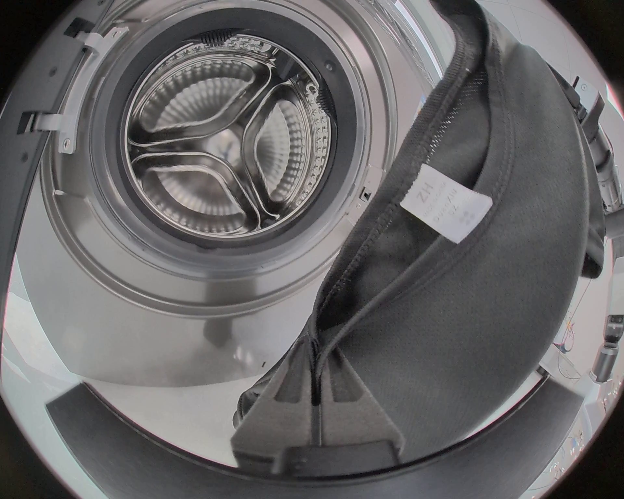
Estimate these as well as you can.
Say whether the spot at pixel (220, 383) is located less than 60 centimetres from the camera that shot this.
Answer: yes
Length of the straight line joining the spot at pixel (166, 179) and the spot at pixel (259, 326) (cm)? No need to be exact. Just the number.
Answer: 40
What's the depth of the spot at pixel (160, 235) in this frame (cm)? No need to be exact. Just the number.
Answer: 14
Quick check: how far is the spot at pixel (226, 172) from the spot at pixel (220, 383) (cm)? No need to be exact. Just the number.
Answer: 49
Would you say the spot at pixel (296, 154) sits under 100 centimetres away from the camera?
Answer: yes
